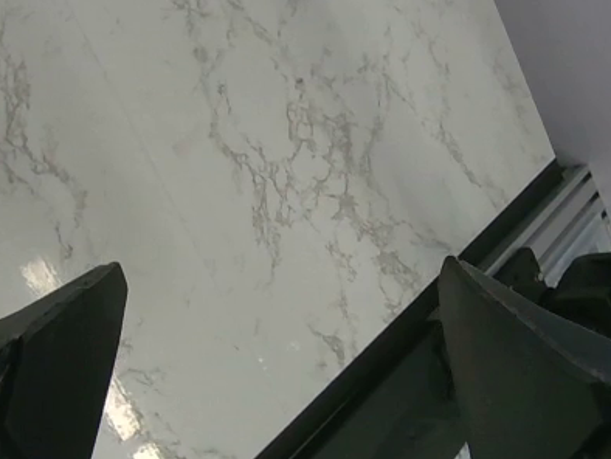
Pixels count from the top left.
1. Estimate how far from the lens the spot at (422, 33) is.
63.5 cm.
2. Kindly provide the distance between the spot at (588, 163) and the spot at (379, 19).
40.5 cm.
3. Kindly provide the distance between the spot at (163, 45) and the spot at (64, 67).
7.8 cm.
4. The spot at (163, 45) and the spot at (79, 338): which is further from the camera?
The spot at (163, 45).
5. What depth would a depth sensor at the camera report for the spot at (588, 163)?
82.7 cm.
